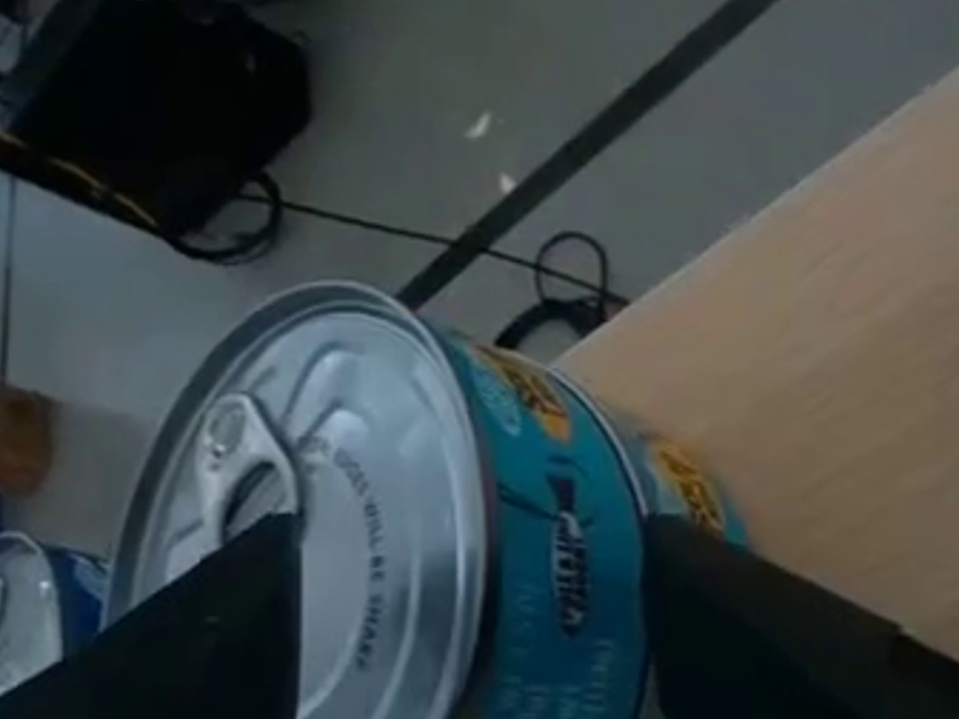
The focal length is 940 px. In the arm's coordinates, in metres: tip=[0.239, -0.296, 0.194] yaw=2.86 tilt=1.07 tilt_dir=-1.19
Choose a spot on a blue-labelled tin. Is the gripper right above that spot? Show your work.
Blue-labelled tin: pixel (361, 420)
Where the gripper would land: (480, 539)
Offset right in the picture: about -0.014 m
Offset up in the picture: about 0.017 m
Picture right, in the arm's axes = (cos(yaw), sin(yaw)) = (cos(2.86), sin(2.86)) = (-0.961, 0.278)
Picture up, in the arm's axes = (-sin(yaw), cos(yaw)) = (-0.278, -0.961)
Move = offset right * picture right + offset up * picture up = -0.014 * (-0.961, 0.278) + 0.017 * (-0.278, -0.961) = (0.009, -0.020) m
New position = tip + move = (0.239, -0.296) + (0.009, -0.020) = (0.248, -0.316) m
Distance to move = sqrt(0.009^2 + (-0.020)^2) = 0.022 m
Lined up (within 0.02 m)? 0.022 >= 0.02, so no
